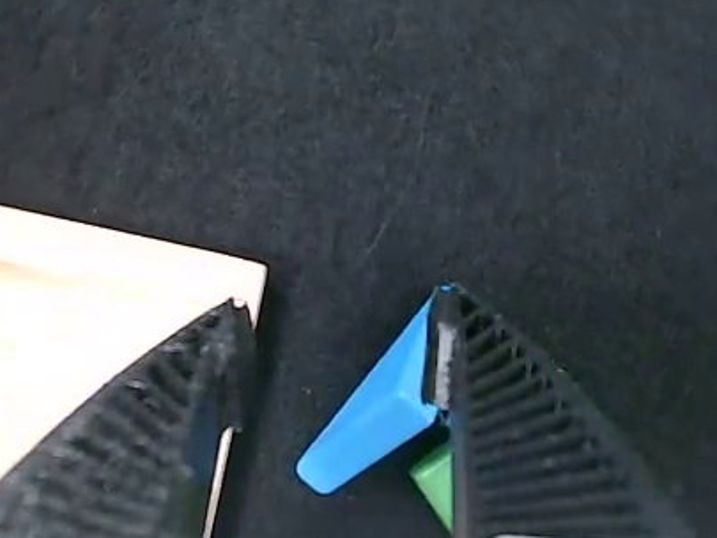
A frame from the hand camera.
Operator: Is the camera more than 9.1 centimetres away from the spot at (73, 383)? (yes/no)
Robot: yes
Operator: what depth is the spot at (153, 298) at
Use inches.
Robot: Depth: 6.4 inches.
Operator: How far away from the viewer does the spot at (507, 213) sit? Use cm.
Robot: Somewhere near 16.9 centimetres.
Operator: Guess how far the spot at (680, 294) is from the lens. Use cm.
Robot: The camera is 17.0 centimetres from the spot at (680, 294).
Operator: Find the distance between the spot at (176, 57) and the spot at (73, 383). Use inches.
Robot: Somewhere around 2.8 inches.
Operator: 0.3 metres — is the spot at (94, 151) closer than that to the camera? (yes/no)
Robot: yes
